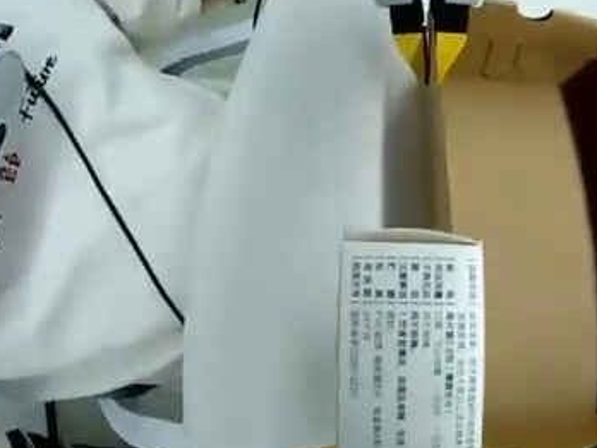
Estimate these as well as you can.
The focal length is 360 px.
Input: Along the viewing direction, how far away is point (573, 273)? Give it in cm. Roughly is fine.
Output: 20 centimetres.
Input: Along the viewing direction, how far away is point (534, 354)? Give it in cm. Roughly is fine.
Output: 19 centimetres.
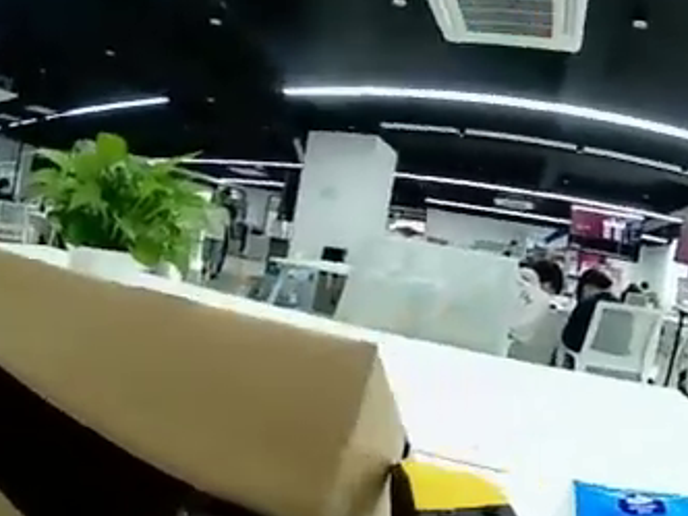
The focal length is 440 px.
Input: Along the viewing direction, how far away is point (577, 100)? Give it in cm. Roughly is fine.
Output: 315 centimetres.
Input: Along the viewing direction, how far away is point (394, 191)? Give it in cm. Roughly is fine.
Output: 514 centimetres.
